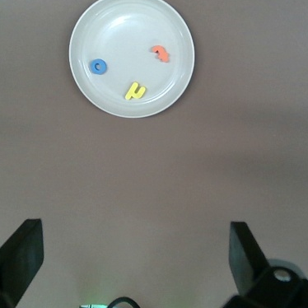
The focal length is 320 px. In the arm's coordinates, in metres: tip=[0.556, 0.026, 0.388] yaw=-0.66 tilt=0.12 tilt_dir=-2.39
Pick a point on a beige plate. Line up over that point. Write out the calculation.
Beige plate: pixel (125, 25)
Spot straight below the gripper: (155, 94)
Offset right in the image ≈ -0.046 m
Offset up in the image ≈ 0.113 m
Image right, in the arm's axes = (cos(yaw), sin(yaw)) = (cos(-0.66), sin(-0.66)) = (0.790, -0.613)
Image up, in the arm's axes = (-sin(yaw), cos(yaw)) = (0.613, 0.790)
Move = offset right * image right + offset up * image up = -0.046 * (0.790, -0.613) + 0.113 * (0.613, 0.790) = (0.033, 0.117) m
Goal = tip + move = (0.556, 0.026) + (0.033, 0.117) = (0.589, 0.143) m
Distance to move = sqrt(0.033^2 + 0.117^2) = 0.122 m
Already lined up (within 0.02 m)? 0.122 >= 0.02, so no
